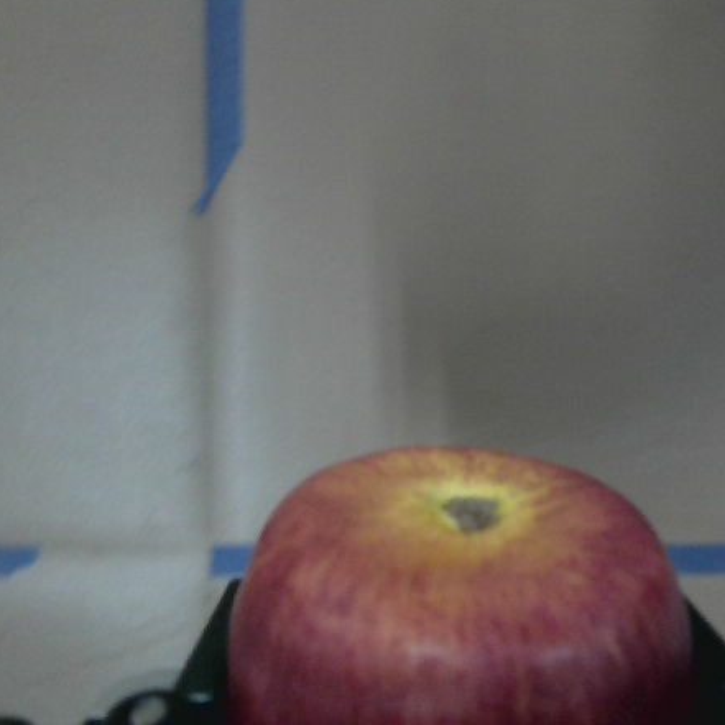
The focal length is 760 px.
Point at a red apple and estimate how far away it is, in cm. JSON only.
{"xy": [467, 586], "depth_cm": 10.3}
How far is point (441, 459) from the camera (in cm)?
13.8
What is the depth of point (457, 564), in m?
0.11
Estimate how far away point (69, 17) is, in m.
0.20
